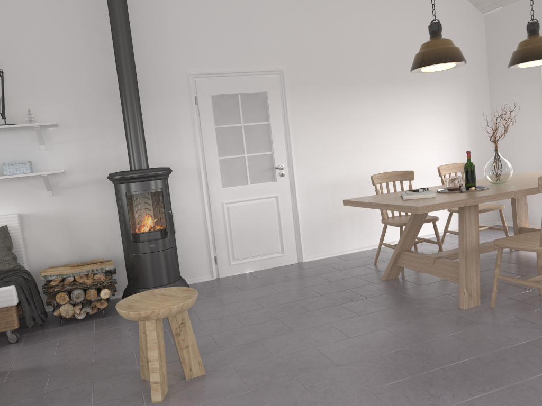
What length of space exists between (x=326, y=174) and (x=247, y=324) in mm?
2296

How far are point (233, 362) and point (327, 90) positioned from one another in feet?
10.9

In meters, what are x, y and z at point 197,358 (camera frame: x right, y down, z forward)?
(-0.41, 0.86, 2.60)

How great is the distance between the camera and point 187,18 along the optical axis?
4566 mm

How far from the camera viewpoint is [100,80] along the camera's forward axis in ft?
14.2

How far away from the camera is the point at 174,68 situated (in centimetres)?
455

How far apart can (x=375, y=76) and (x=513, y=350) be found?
141 inches

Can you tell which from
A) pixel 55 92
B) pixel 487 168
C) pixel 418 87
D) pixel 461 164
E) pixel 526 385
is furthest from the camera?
pixel 418 87

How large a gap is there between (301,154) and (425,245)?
5.73 feet

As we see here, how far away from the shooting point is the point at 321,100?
5.10 meters

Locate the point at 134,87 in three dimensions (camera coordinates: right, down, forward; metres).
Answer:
(-1.17, -0.99, 4.01)

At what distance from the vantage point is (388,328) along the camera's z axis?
2996mm

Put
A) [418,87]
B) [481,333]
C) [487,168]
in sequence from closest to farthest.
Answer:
[481,333]
[487,168]
[418,87]

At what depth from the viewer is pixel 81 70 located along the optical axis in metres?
4.26

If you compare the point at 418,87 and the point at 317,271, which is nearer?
the point at 317,271

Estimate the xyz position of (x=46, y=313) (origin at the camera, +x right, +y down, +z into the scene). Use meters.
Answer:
(-1.85, 0.91, 3.87)

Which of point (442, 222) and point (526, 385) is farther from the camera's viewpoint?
point (442, 222)

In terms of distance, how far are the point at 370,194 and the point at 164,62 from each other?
265 cm

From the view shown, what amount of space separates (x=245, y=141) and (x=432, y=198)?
2143mm

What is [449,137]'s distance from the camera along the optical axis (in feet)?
18.7

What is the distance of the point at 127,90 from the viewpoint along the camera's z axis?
3.98 m

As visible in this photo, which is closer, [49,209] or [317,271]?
[49,209]

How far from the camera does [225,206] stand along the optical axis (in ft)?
15.7
